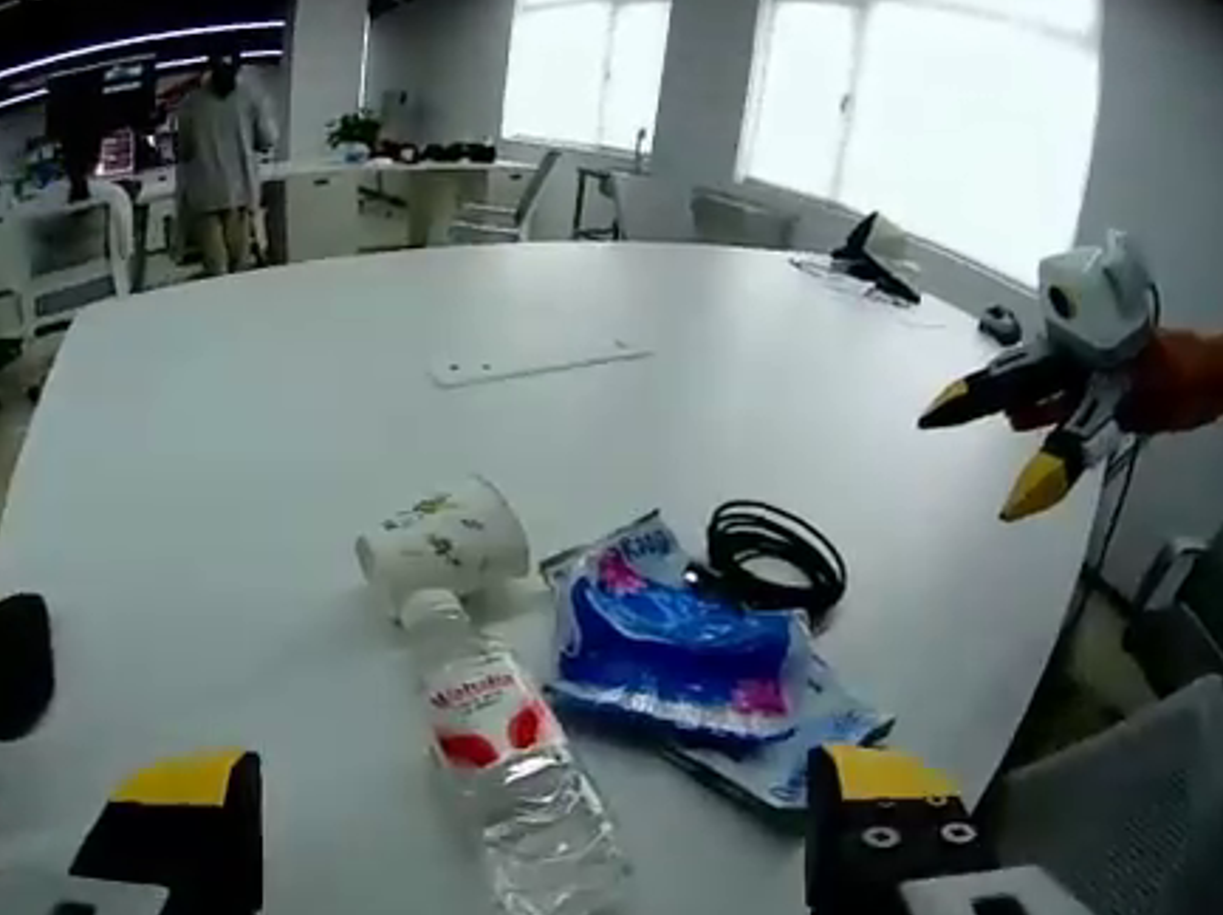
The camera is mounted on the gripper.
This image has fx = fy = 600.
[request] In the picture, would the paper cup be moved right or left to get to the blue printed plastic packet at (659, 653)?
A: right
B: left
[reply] A
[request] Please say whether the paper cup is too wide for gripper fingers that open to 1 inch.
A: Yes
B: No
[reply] A
